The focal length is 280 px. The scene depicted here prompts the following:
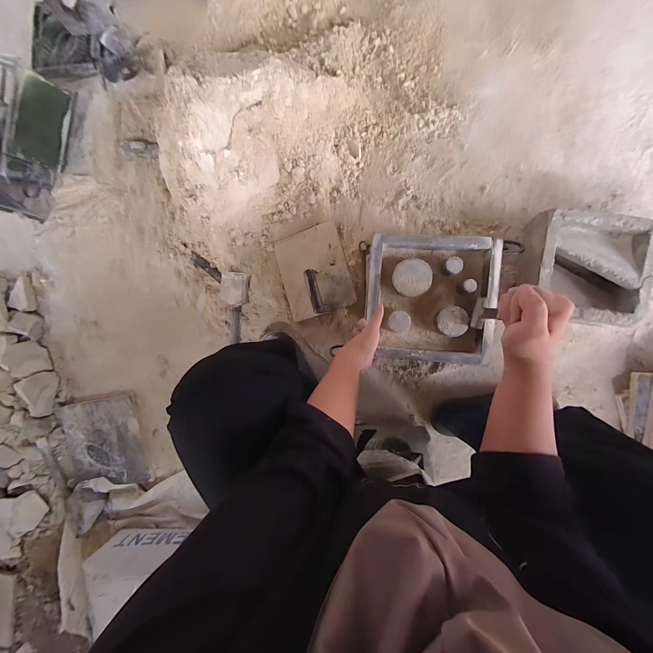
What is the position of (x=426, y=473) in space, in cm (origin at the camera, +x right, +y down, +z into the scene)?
(20.5, 30.0, 57.6)

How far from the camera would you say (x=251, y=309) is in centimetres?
69.6

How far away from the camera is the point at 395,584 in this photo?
0.570ft

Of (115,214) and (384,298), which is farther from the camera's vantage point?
(115,214)

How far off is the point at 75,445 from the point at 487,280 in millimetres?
1119

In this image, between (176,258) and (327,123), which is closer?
(327,123)

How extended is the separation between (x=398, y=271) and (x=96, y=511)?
988 millimetres

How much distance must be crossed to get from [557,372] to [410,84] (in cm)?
74.2

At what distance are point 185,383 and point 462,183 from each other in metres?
0.69

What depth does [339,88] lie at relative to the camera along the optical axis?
604mm

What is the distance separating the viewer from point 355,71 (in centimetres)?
64.0

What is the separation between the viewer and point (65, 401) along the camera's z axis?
0.78 m

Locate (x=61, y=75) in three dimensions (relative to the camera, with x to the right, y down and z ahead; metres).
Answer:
(-0.686, -0.652, 0.733)

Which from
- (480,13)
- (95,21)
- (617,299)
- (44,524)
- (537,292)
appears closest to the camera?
(537,292)

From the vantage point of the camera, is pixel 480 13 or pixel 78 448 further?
pixel 78 448

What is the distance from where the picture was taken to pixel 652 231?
0.51 metres

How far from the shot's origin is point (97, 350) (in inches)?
31.20

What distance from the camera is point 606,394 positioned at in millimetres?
625

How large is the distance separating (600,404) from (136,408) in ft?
3.68

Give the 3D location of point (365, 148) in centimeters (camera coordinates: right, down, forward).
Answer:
(9.2, -42.0, 66.8)

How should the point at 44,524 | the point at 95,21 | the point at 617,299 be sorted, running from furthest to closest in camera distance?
the point at 44,524, the point at 95,21, the point at 617,299

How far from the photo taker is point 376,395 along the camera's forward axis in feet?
2.25

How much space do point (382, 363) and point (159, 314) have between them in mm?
593
